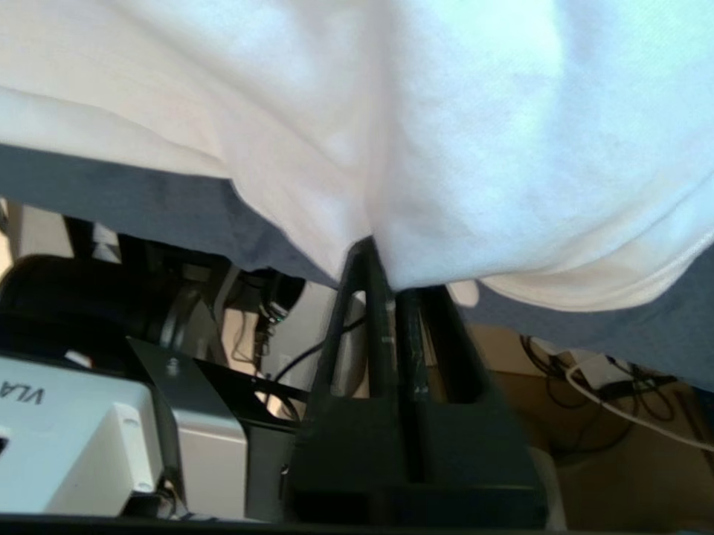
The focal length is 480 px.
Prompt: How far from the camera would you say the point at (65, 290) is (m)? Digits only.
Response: 0.454

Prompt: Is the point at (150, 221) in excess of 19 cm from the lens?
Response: yes

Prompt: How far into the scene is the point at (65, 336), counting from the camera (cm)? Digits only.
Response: 39.0

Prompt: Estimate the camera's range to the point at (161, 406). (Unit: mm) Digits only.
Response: 372

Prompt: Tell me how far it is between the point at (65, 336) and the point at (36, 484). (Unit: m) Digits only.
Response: 0.119

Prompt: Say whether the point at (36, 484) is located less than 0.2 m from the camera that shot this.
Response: no

